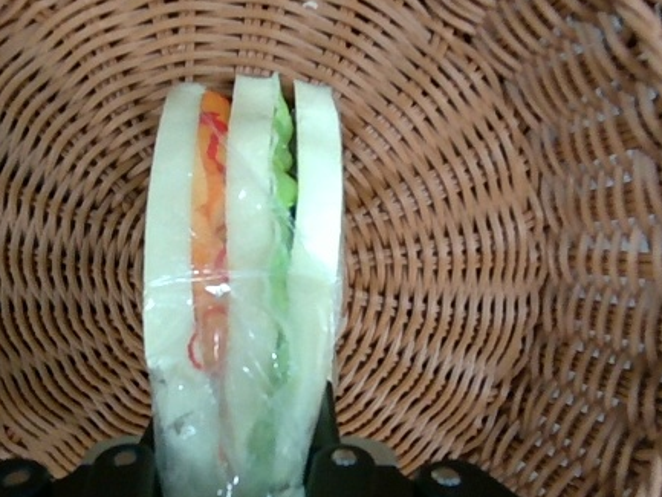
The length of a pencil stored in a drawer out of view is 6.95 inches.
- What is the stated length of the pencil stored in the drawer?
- 6.95 inches
- How far is the wicker wall seen at [537, 153] away from the sandwich seen at [248, 260]? (in centimetres) A rough figure will do.
- approximately 11 cm
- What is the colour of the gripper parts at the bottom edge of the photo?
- The gripper parts are black.
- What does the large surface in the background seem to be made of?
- It seems to be made of woven wicker.
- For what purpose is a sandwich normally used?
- A sandwich is normally eaten as a light meal or snack.
- More than 46 cm between the camera and the wicker wall seen at [537, 153]?
- no
